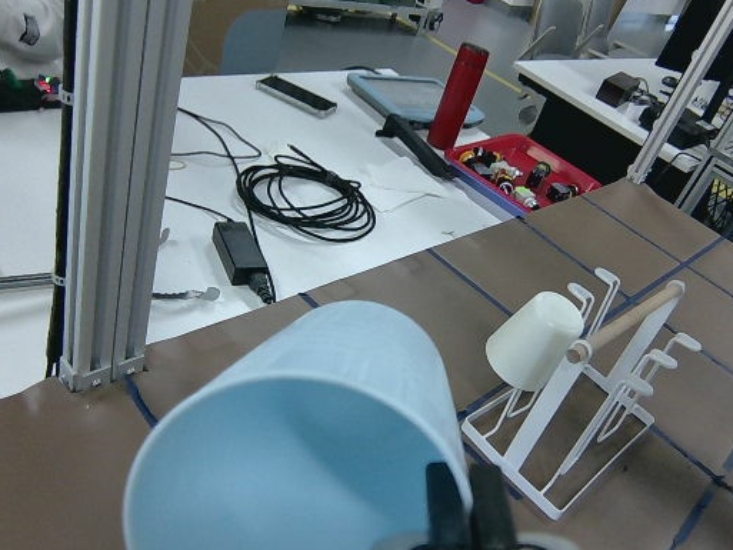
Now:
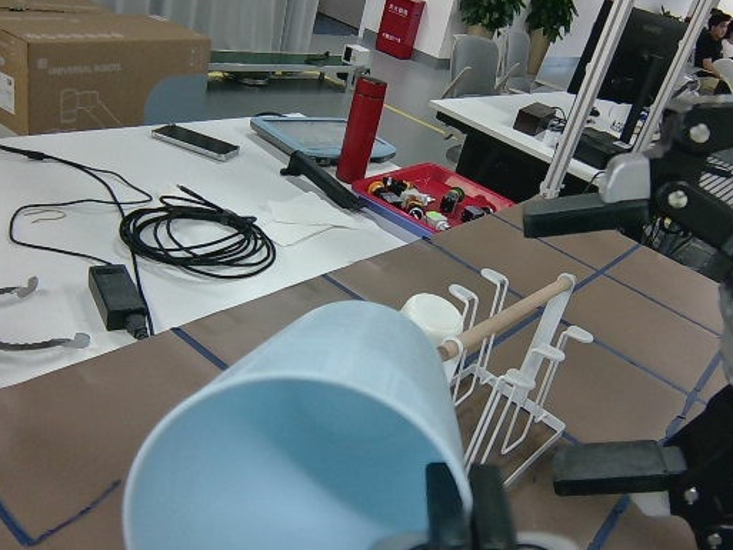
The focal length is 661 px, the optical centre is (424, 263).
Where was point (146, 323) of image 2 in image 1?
[267, 282]
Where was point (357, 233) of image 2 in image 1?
[449, 203]
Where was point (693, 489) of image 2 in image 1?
moved
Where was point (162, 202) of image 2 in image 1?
[274, 160]
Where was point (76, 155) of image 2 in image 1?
[190, 103]
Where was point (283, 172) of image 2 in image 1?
[378, 133]
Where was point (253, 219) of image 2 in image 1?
[357, 184]
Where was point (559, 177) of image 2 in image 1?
[649, 162]
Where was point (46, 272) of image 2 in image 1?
[175, 223]
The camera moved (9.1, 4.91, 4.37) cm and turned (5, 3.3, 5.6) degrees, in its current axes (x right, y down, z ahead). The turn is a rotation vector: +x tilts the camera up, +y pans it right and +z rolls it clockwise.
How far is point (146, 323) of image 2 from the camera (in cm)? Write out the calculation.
In image 1: (267, 282)
Lens distortion: small
With the camera's turn undone = (267, 282) rotated by (-5, -3.3, -5.6) degrees = (230, 358)
Shift in x = 230 - 146 = 84 px
Pixels from centre = 230 - 424 = -194 px
Depth = (focal length * move right - pixels from centre * move ahead) / shift = (661 * 9.1 - (-194) * 4.37) / 84 = (6015.1 - (-847.78)) / 84 = 6862.88 / 84 = 81.7 cm
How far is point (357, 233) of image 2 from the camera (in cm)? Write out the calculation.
In image 1: (449, 203)
Lens distortion: small
With the camera's turn undone = (449, 203) rotated by (-5, -3.3, -5.6) degrees = (408, 260)
Shift in x = 408 - 357 = 51 px
Pixels from centre = 408 - 424 = -16 px
Depth = (focal length * move right - pixels from centre * move ahead) / shift = (661 * 9.1 - (-16) * 4.37) / 51 = (6015.1 - (-69.92)) / 51 = 6085.02 / 51 = 119.3 cm
